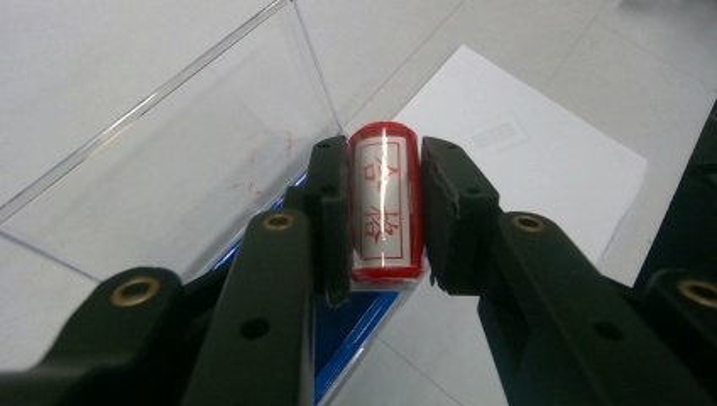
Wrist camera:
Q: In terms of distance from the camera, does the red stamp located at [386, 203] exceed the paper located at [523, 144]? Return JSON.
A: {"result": false}
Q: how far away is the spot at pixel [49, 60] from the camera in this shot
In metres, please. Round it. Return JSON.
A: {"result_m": 0.24}
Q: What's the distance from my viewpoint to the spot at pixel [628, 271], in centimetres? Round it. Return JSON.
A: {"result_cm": 22}
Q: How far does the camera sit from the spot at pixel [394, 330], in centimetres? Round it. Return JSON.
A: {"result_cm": 20}
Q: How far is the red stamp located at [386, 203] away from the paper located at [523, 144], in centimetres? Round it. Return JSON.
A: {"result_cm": 18}
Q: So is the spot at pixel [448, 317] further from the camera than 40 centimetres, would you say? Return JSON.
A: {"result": false}
